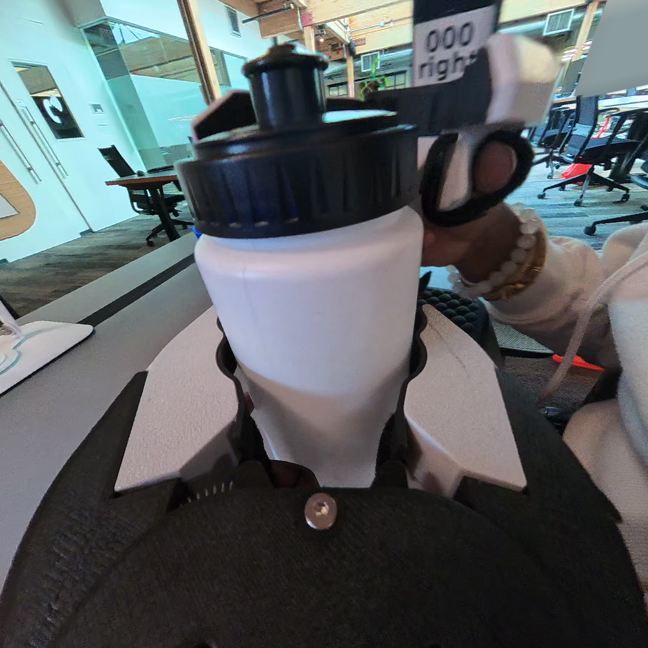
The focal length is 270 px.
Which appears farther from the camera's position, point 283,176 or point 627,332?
point 627,332

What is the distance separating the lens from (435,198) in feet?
0.401

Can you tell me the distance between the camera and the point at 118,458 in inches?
2.44

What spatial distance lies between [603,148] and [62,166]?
636.6cm

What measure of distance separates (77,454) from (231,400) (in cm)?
3.5

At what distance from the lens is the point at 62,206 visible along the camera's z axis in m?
3.815

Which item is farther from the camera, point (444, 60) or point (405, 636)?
point (444, 60)

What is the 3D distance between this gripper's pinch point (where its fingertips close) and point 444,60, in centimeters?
15.7

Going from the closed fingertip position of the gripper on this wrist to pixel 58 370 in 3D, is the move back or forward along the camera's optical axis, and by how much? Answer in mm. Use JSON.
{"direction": "forward", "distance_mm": 205}

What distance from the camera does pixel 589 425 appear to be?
0.704 feet

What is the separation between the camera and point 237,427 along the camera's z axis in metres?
0.069

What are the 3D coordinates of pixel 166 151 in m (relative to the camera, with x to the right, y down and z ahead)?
(-2.708, -2.976, 4.686)

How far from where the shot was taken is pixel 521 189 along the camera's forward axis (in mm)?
3321

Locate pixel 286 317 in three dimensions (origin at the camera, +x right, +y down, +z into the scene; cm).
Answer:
(-1.0, -0.2, 6.9)

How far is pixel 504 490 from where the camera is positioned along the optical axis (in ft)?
0.183

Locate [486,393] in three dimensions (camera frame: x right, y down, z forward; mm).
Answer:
(46, 20, 77)

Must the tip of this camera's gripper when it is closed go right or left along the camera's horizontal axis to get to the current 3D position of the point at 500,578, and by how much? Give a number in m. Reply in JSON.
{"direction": "right", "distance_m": 0.028}

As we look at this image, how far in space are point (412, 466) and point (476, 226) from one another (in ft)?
0.583

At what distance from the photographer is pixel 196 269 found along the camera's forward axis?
57.4 centimetres

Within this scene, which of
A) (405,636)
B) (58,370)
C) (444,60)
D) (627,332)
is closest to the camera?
(405,636)

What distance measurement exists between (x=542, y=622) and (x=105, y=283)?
0.740 metres

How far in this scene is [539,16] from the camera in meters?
4.530

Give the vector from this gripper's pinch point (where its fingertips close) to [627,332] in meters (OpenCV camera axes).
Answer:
(0.203, 0.016, 0.038)

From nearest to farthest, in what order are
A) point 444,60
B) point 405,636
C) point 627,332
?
point 405,636 < point 444,60 < point 627,332

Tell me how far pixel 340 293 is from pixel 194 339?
0.204 ft

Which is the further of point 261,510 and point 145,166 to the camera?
point 145,166

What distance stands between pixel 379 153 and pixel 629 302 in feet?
0.777
